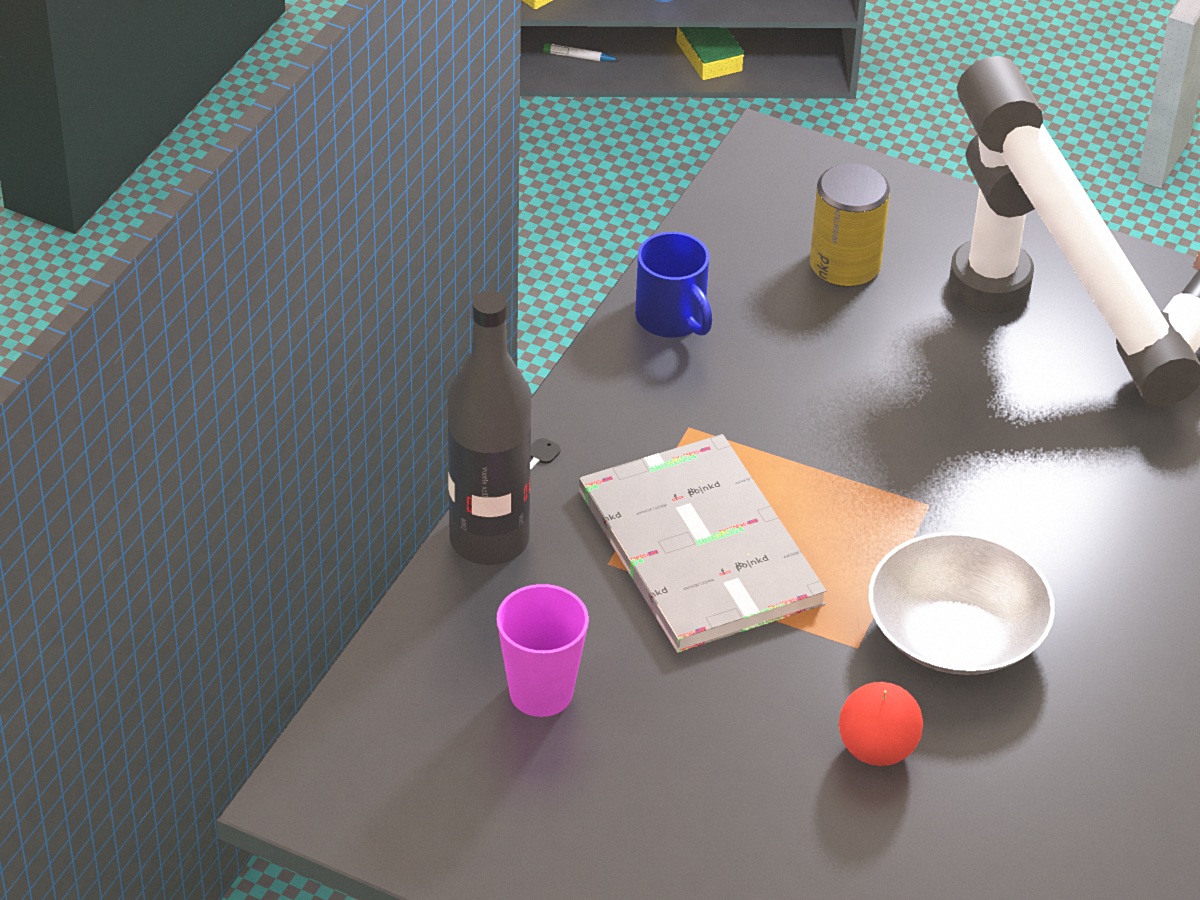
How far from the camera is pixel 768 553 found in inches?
115.45

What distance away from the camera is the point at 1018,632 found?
2.882 meters

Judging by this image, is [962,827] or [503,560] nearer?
[962,827]

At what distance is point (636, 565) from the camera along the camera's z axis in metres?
2.917

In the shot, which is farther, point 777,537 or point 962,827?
point 777,537

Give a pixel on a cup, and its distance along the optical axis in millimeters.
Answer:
(542, 646), 2830 millimeters

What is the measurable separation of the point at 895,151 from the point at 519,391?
6.094 feet

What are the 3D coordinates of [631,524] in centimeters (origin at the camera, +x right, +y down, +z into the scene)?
(3.0, 7.0, 295.4)

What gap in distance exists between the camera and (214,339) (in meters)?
3.063

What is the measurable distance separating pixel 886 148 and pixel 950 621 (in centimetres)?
177.1

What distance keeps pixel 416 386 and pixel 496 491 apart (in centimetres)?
75.1

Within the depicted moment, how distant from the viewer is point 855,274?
10.523ft

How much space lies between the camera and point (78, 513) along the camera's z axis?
9.584 feet

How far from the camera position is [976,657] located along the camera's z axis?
2.869 metres

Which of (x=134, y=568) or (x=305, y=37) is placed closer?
(x=134, y=568)

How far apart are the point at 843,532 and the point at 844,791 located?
31.3 centimetres

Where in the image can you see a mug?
[673, 285]

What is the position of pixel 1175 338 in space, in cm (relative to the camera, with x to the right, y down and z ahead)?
(56.4, -10.9, 306.8)

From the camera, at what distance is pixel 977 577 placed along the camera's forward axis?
2.925 meters
